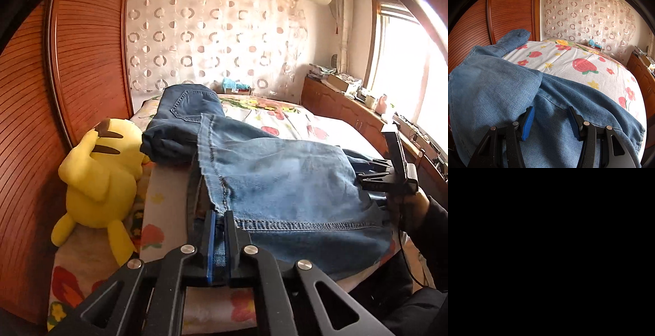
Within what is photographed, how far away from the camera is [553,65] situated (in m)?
0.248

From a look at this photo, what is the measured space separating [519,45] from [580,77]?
0.284 metres

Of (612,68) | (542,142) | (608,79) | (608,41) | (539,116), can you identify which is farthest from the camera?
(608,41)

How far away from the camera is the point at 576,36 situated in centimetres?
150.0

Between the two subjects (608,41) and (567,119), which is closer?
(567,119)

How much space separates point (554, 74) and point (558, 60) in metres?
0.075

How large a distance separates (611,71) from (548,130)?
305mm

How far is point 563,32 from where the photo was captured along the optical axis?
1549mm

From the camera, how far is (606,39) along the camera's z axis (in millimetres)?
1181

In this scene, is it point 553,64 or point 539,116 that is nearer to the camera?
point 539,116

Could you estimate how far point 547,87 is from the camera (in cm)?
15.8

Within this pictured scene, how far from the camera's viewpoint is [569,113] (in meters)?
0.107

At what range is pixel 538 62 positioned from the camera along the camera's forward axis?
9.98 inches

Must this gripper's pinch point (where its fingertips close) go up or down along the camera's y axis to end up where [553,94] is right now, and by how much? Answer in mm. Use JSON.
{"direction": "up", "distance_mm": 26}

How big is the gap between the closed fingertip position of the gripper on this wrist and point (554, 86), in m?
0.054

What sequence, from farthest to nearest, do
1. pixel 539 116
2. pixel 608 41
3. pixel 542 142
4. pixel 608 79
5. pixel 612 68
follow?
pixel 608 41
pixel 612 68
pixel 608 79
pixel 539 116
pixel 542 142

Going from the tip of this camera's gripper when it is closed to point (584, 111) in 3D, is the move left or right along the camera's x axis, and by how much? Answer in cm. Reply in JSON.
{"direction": "right", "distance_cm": 5.8}

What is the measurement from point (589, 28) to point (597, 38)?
0.927 ft

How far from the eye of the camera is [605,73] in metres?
0.237

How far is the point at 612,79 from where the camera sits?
0.220 m

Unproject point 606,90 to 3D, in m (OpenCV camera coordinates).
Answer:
(0.159, 0.005, 0.188)

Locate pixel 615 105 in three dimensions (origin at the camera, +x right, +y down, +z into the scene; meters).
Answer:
(0.140, 0.035, 0.130)

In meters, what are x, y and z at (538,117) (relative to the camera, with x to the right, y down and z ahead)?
(-0.019, 0.046, 0.123)

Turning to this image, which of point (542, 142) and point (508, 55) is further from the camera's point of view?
point (508, 55)

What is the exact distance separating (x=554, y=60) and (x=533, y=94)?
0.176 m

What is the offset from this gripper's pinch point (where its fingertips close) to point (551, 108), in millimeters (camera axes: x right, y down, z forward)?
(0, -4, 1)

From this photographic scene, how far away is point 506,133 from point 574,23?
2.013 meters
